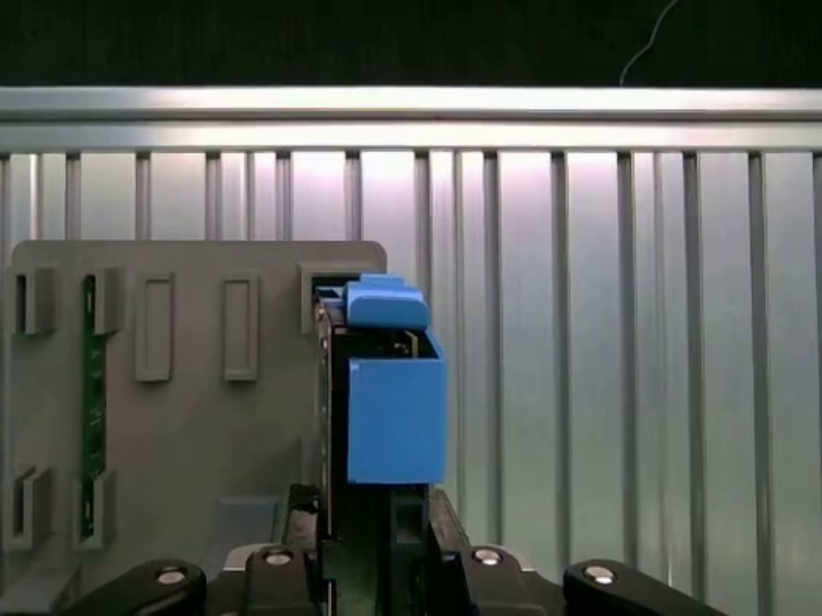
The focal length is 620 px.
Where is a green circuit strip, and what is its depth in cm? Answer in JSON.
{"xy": [92, 343], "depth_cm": 32.0}
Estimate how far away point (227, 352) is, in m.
0.332
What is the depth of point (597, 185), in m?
0.358
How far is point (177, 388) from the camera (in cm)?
33.7
